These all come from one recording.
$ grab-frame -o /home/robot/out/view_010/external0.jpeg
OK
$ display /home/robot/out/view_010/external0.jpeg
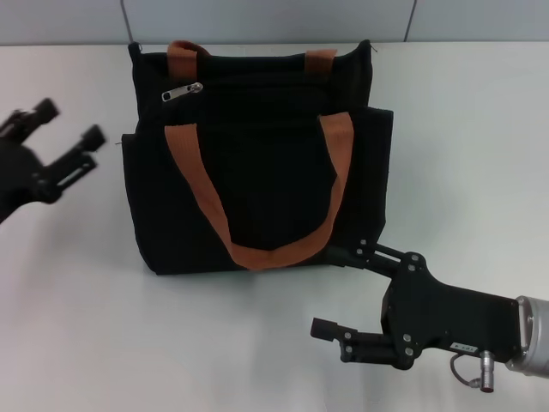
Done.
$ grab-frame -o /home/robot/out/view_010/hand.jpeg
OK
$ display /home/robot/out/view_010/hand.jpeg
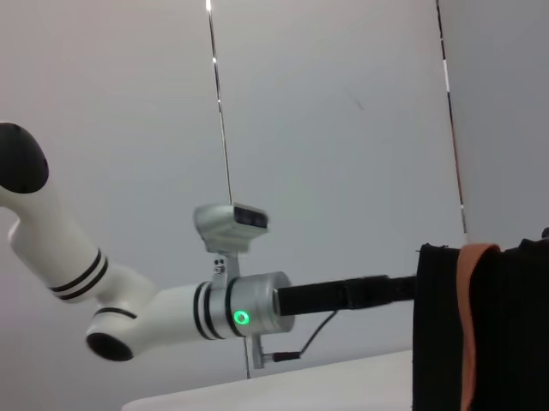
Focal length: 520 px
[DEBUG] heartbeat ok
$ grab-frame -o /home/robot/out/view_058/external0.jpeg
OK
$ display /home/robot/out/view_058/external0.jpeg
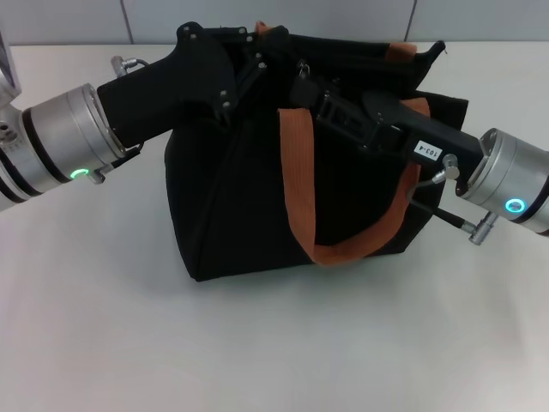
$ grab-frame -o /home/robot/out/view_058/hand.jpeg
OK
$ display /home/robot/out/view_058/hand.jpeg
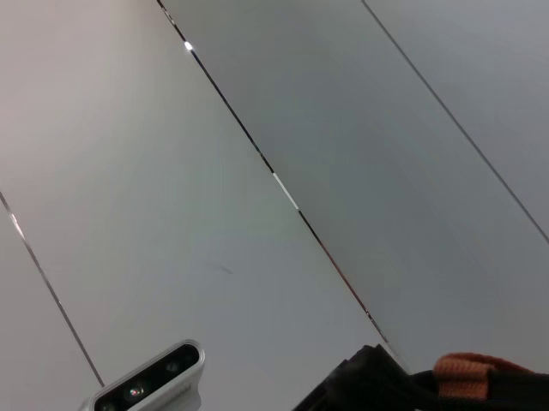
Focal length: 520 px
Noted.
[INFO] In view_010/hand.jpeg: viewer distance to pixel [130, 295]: 51.9 cm.
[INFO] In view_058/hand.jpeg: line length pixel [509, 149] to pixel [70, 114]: 69.8 cm.
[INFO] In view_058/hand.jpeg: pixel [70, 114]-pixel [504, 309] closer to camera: Pixel [504, 309].
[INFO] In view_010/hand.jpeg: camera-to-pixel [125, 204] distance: 82.6 cm.
